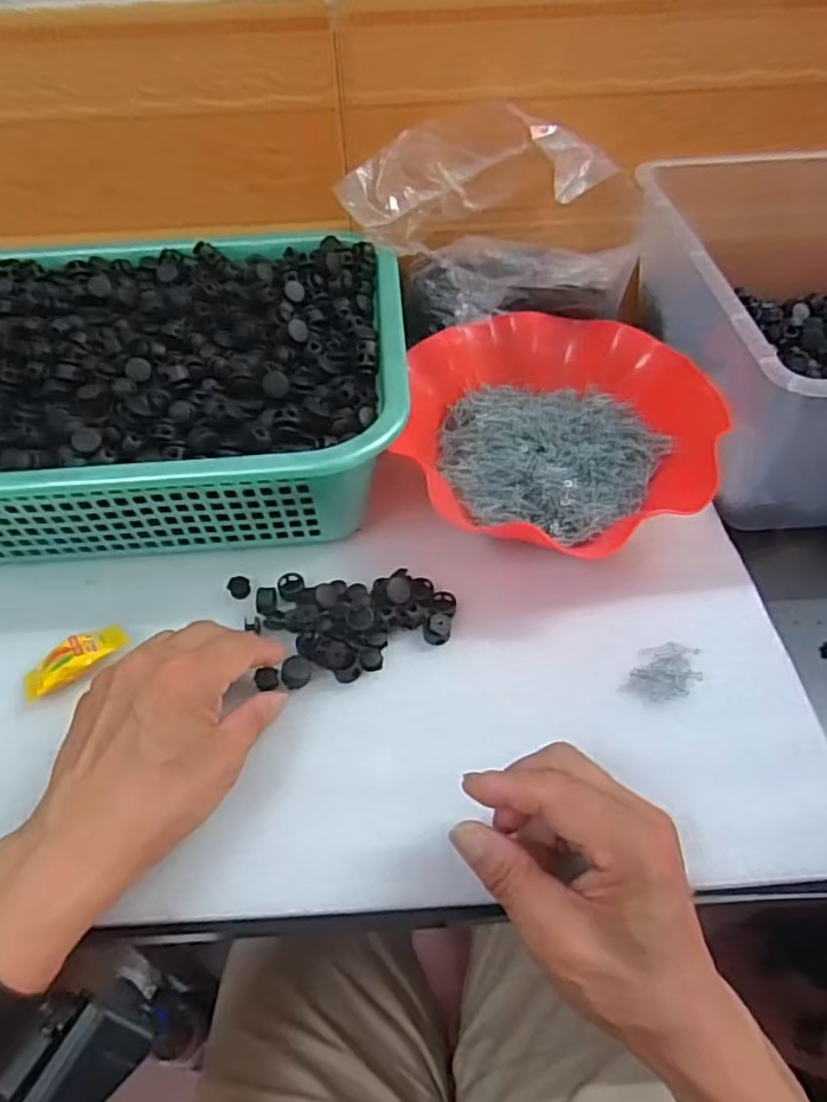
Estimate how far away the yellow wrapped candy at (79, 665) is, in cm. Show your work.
Opposite edges: (24, 696), (118, 627)
Real size ≈ 6.8 cm
Size in the image = √((118 − 24)² + (696 − 627)²) = 117 px
Focal length ≈ 690 px
Distance from the camera = focal length × real size ÷ size in the image = 690 × 6.8 ÷ 117 = 40.1 cm
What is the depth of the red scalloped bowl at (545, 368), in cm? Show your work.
Opposite edges: (391, 444), (720, 444)
Real size ≈ 23.3 cm
Size in the image = 720 − 391 = 329 px
Distance from the camera = focal length × real size ÷ size in the image = 690 × 23.3 ÷ 329 = 48.9 cm
